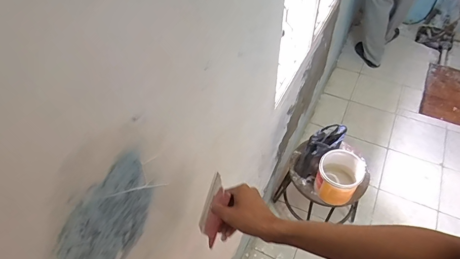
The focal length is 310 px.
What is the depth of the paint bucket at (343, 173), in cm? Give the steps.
Edge pixels: (340, 149), (340, 205)
Physical span ≈ 21.7 cm
Apparent span = 205 − 149 = 56 px
Distance = focal length × physical span / apparent span = 310 × 21.7 / 56 = 120.1 cm
